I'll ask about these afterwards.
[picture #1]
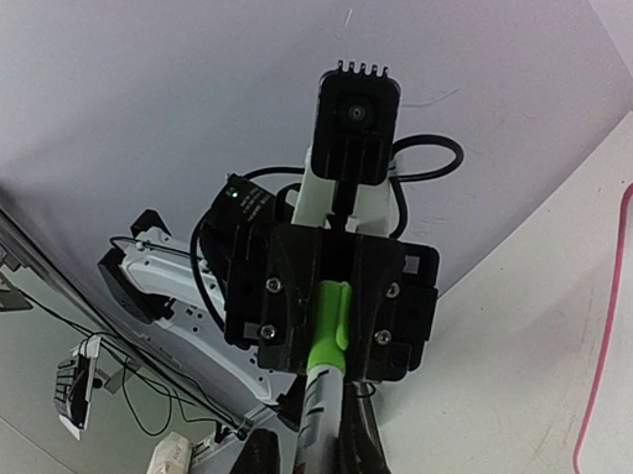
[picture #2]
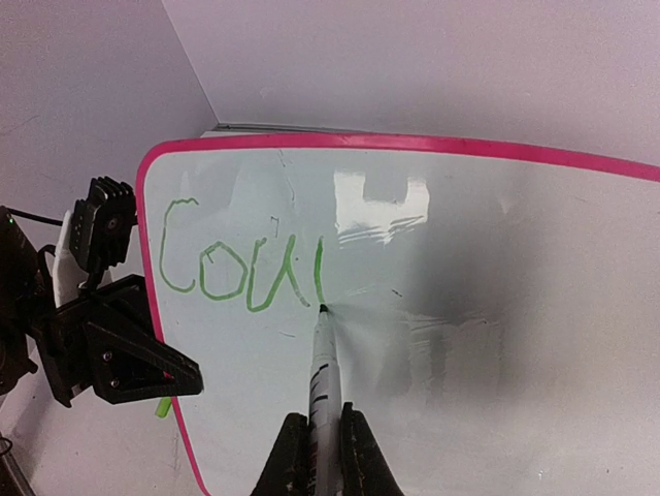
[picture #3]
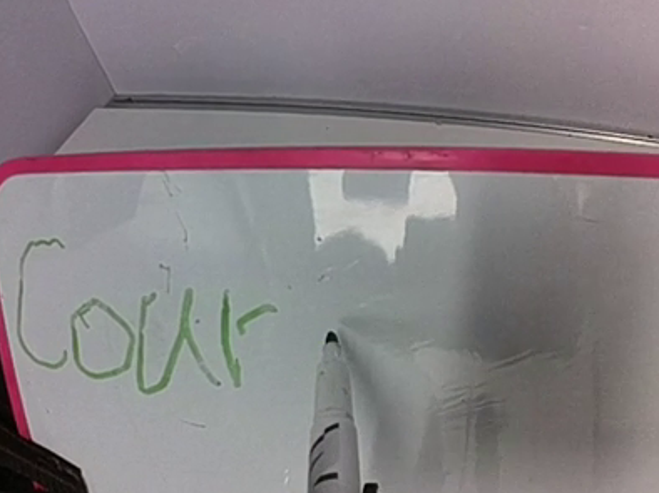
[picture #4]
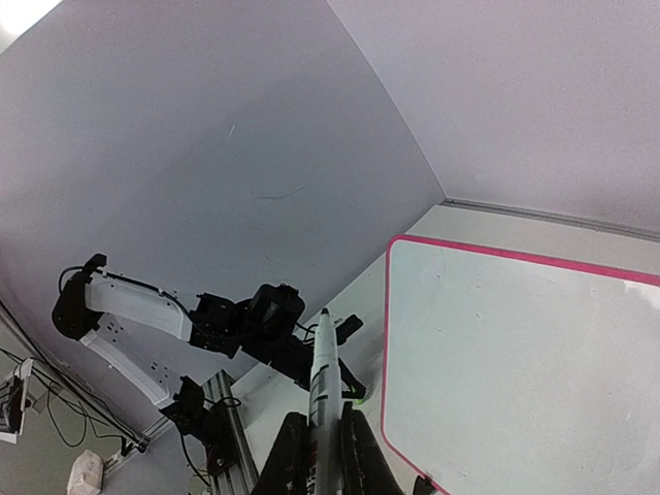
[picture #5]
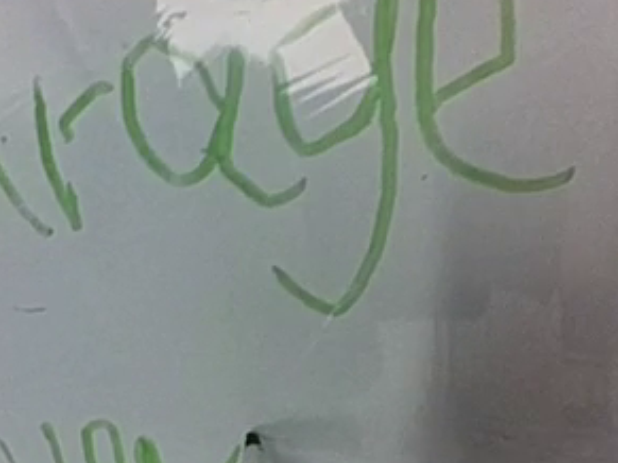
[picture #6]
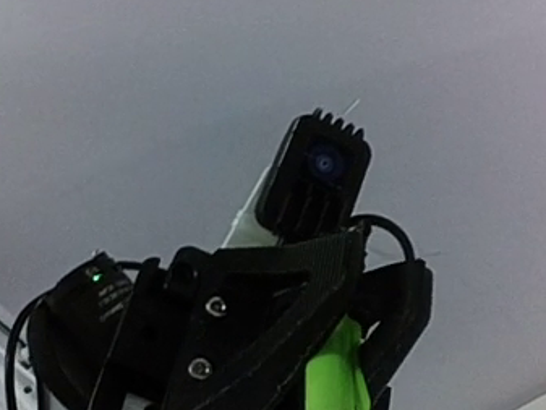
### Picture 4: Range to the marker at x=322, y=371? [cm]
10.6

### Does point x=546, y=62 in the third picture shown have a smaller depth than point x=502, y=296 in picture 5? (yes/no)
No.

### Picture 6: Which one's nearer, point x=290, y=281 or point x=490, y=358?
point x=290, y=281

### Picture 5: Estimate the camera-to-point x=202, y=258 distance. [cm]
13.7

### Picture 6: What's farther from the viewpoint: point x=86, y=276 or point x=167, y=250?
point x=167, y=250

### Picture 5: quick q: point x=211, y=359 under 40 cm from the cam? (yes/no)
Yes.

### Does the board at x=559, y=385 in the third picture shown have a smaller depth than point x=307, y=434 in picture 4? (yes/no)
No.

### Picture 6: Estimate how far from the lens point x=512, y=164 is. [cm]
68.1

